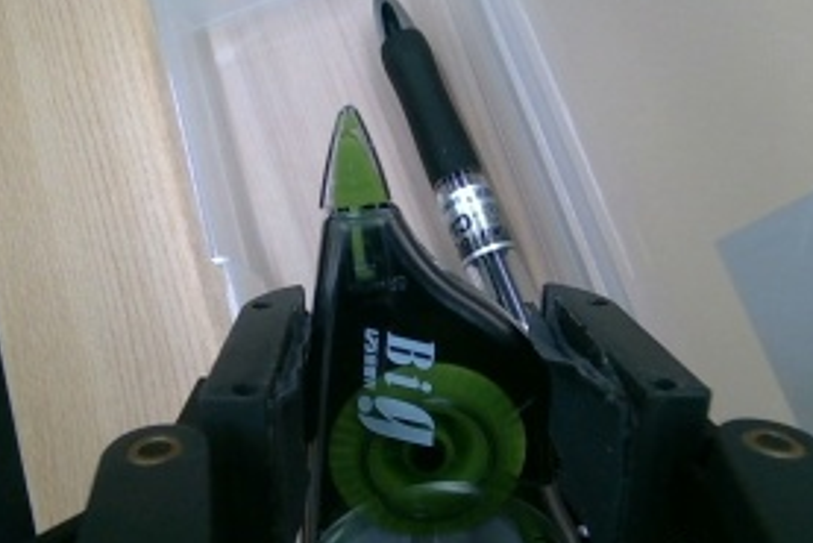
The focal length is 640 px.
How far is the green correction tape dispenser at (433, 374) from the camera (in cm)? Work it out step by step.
Actual size ≈ 3.0 cm
Edge pixels: (315, 374), (544, 374)
Apparent size = 544 - 315 = 229 px
Depth = focal length × actual size / apparent size = 640 × 3.0 / 229 = 8.4 cm
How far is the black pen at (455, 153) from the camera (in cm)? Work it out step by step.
Actual size ≈ 1.1 cm
Edge pixels: (426, 166), (473, 147)
Apparent size = √((473 - 426)² + (166 - 147)²) = 51 px
Depth = focal length × actual size / apparent size = 640 × 1.1 / 51 = 13.8 cm
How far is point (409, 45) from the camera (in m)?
0.149
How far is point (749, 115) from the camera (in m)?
0.142
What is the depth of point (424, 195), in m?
0.150
